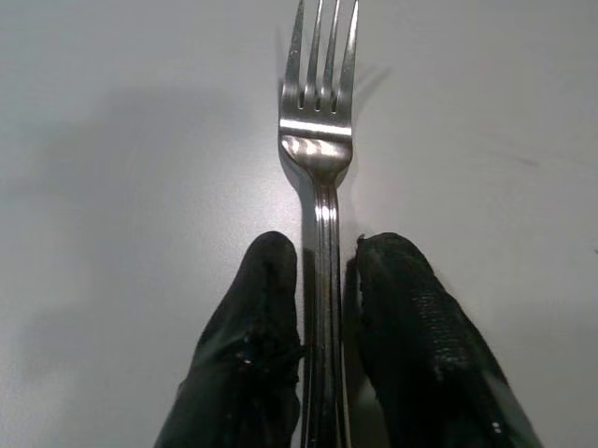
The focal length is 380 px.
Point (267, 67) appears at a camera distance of 13 cm.
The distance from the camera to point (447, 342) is 6 cm.
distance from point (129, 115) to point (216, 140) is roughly 3 cm
